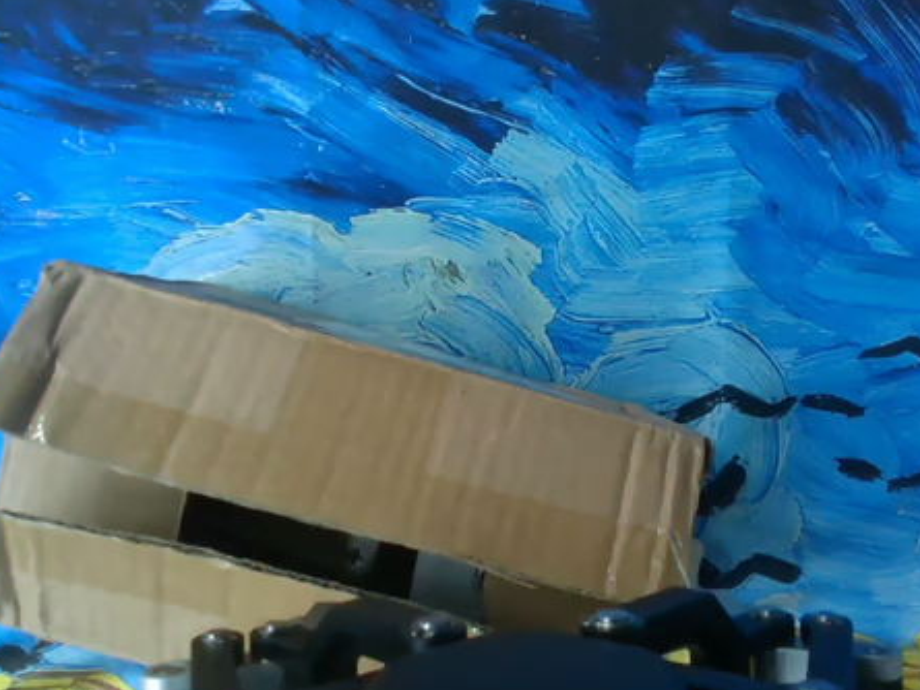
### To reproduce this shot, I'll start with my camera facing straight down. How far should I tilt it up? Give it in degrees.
4 degrees

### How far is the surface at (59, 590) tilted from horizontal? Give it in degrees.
37 degrees

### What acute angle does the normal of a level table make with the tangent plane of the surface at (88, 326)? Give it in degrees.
61 degrees

